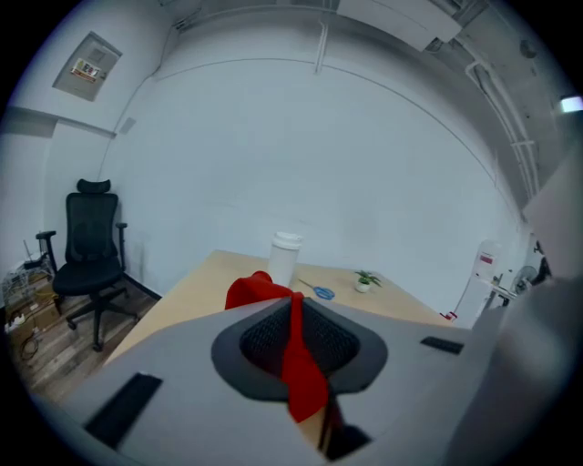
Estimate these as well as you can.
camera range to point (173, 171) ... 72.0 cm
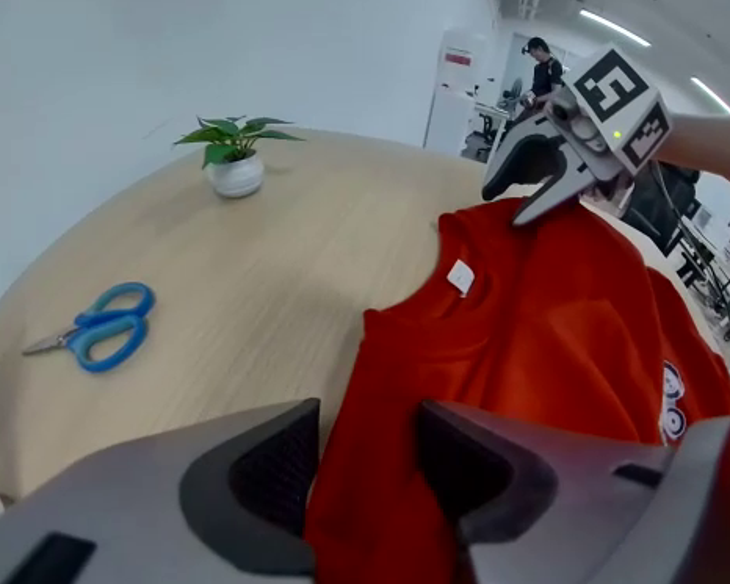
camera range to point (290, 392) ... 11.6 cm
